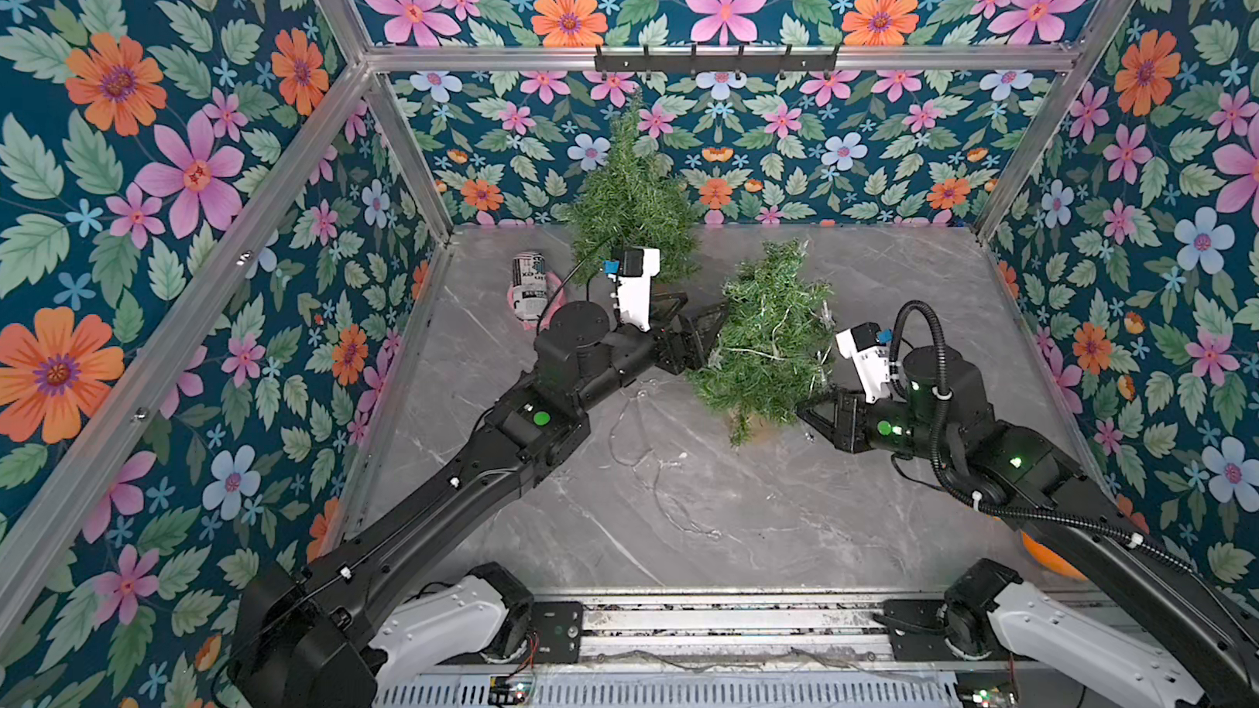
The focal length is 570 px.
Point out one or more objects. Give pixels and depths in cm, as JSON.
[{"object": "black hook rail", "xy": [740, 62], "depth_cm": 93.3}]
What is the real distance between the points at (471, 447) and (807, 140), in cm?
84.4
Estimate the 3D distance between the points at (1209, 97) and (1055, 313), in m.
0.429
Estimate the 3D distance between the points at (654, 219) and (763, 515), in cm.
47.6
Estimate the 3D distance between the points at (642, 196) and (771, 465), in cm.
47.0
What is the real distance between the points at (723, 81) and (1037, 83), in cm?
55.6
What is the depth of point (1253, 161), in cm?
68.2
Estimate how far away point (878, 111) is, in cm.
105.2
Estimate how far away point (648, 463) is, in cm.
90.2
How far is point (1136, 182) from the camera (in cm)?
86.1
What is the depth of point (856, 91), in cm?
102.0
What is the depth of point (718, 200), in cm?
121.4
